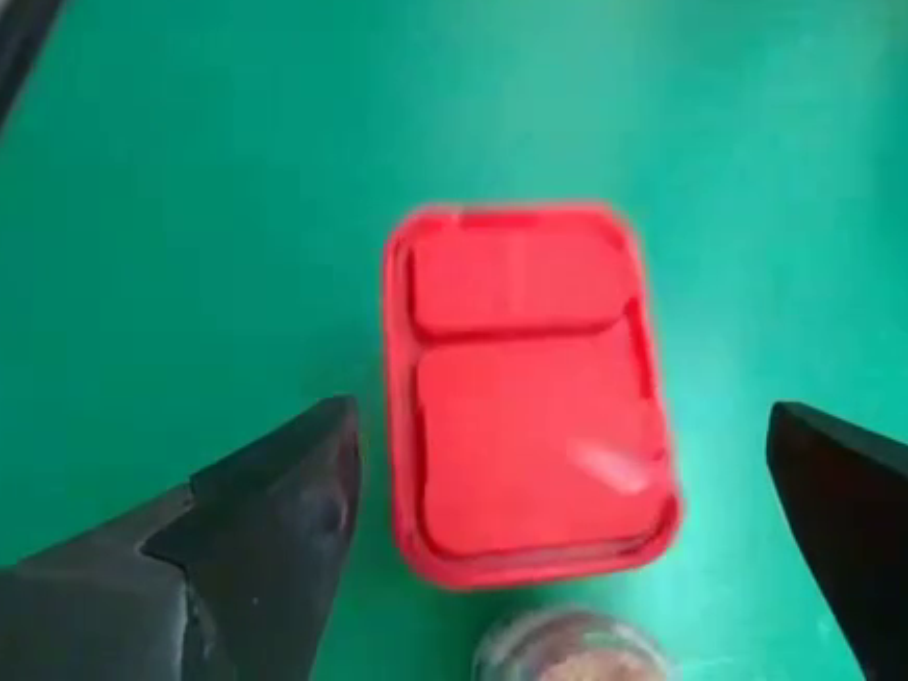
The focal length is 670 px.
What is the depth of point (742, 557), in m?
0.18
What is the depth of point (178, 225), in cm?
20.0
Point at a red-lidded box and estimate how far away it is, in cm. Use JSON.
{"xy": [530, 438], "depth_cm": 10.6}
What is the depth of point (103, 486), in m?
0.17
